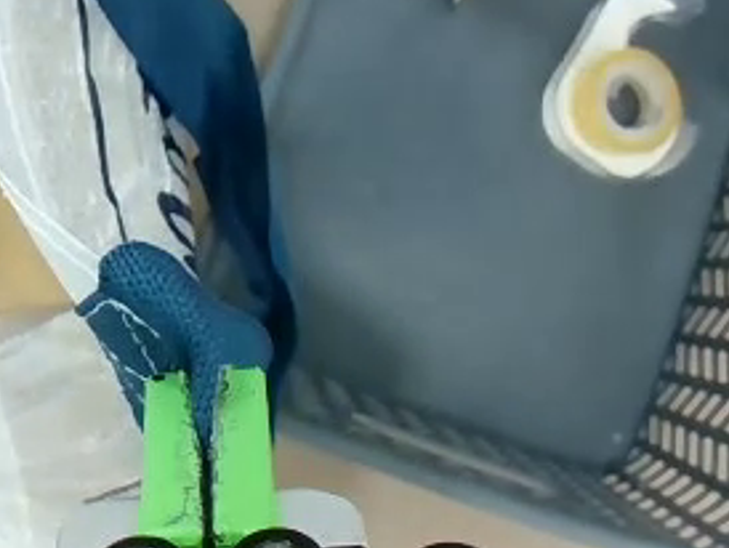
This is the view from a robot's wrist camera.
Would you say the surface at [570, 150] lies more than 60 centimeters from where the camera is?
No

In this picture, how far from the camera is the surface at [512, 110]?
Approx. 42.5 centimeters

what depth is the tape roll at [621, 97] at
Approx. 43.4 centimeters

